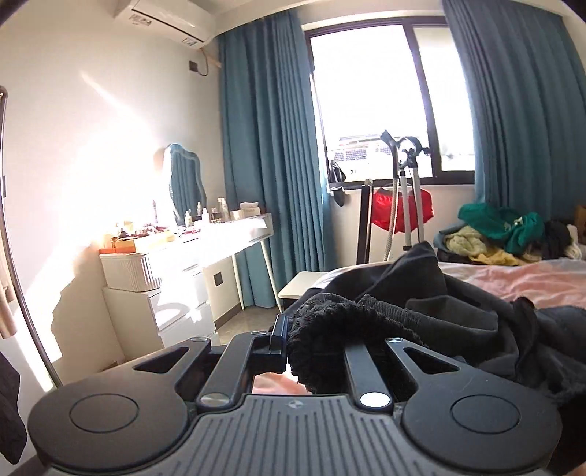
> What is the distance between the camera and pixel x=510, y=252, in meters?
1.223 meters from the camera.
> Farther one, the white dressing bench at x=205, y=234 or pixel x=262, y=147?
Pixel x=262, y=147 is further away.
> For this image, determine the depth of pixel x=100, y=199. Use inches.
Around 44.0 inches.
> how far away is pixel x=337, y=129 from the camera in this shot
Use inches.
The depth is 79.8 inches.
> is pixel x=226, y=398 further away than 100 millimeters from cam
no
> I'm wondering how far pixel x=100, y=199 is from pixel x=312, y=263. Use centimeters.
~149.9 centimeters
